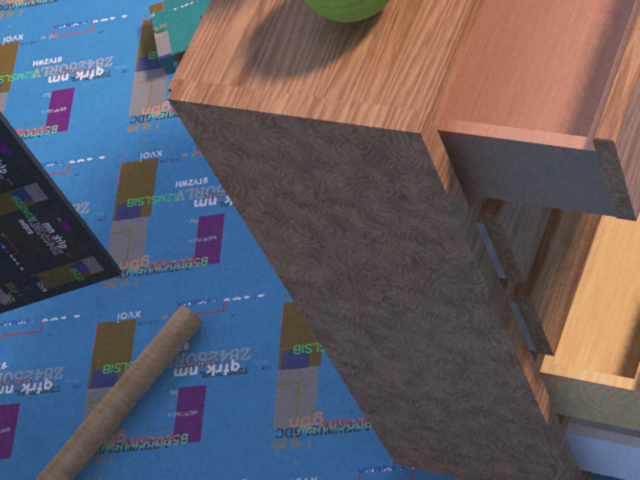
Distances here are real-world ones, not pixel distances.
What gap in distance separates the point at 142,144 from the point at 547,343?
621 millimetres

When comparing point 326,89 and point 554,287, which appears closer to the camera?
point 326,89

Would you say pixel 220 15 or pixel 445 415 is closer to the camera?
pixel 220 15

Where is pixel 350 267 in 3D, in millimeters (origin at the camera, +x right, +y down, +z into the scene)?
(19, 17, 1061)

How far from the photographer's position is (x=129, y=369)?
4.736 feet

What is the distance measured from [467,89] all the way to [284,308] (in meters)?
0.484

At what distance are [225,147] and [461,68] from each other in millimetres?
156

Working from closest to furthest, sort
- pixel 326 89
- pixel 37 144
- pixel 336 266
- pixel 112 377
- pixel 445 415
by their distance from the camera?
pixel 326 89 → pixel 336 266 → pixel 445 415 → pixel 112 377 → pixel 37 144

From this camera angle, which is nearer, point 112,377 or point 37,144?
point 112,377

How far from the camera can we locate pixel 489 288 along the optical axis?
1.019 m

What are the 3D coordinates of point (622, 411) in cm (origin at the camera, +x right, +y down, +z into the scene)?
(20.8, 11.8, 115.8)

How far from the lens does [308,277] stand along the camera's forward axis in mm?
1097

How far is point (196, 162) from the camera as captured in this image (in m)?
1.579

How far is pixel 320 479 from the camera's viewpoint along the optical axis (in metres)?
1.357

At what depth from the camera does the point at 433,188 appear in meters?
0.934

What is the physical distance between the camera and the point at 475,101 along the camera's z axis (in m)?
1.007

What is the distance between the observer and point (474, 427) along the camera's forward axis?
1.217 m

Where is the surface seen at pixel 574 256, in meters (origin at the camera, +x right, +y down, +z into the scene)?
(0.170, 0.011, 1.123)

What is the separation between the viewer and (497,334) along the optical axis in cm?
106.7

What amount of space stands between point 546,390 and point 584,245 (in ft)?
0.337

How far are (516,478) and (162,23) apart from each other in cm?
62.7

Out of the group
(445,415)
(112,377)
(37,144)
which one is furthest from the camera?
(37,144)

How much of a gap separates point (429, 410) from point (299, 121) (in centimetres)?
36.2
